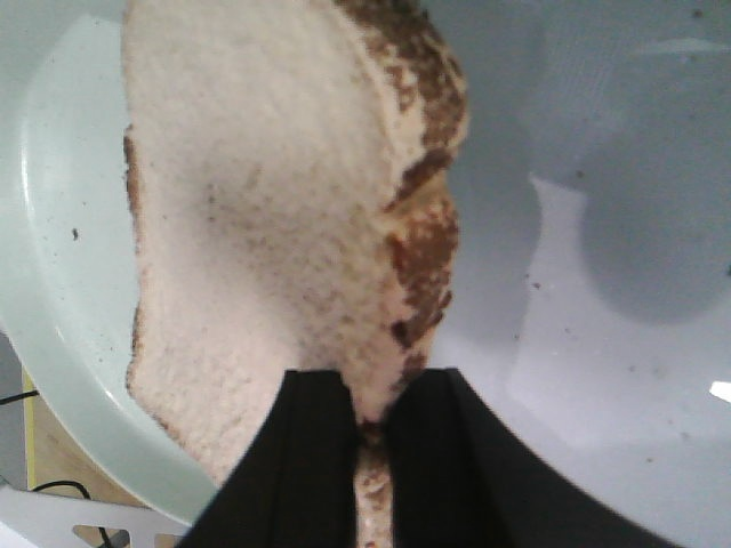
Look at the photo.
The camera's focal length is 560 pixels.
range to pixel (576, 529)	7 cm
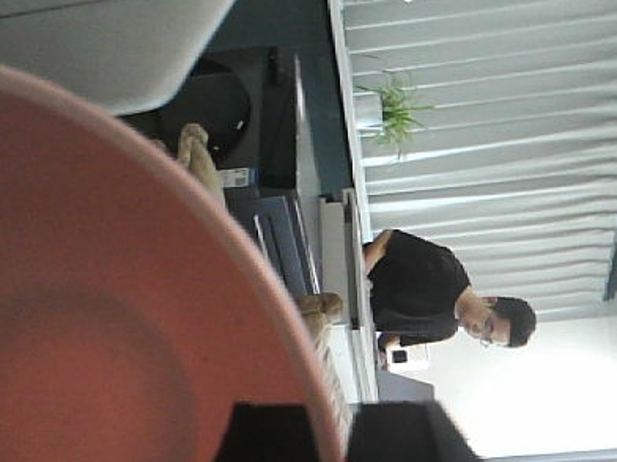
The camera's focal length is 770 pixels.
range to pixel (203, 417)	17 cm
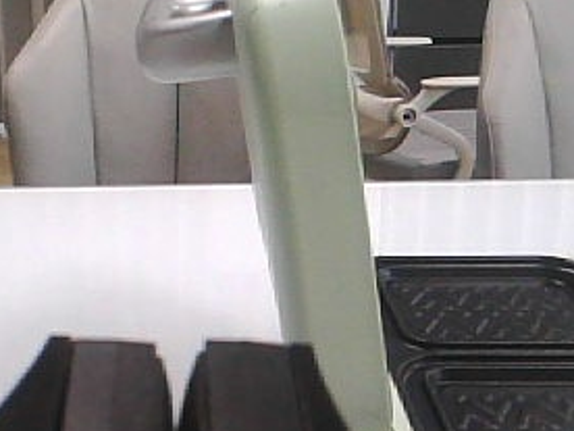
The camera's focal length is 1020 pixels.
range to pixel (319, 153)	33 cm
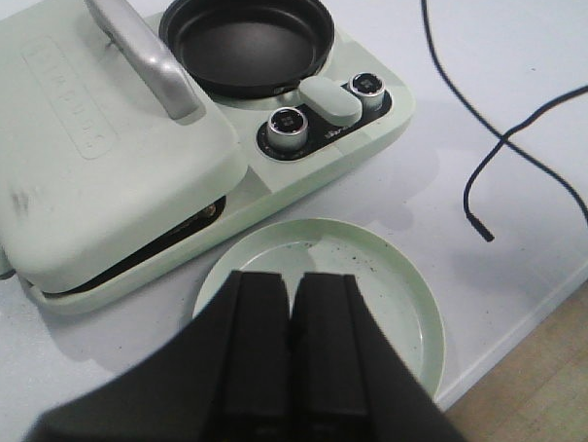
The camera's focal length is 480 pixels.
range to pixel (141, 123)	33 cm
